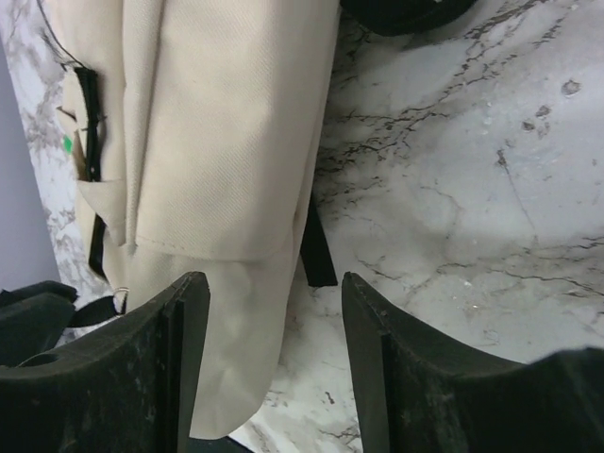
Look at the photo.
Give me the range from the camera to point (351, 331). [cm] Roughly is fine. Around 12 centimeters
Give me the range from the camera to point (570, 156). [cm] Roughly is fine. Around 16 centimeters
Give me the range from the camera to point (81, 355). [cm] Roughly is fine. Around 7 centimeters
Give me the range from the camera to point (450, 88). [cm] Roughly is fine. Around 19 centimeters
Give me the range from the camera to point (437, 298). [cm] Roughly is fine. Around 21 centimeters
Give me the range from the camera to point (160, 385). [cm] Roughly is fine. Around 9 centimeters
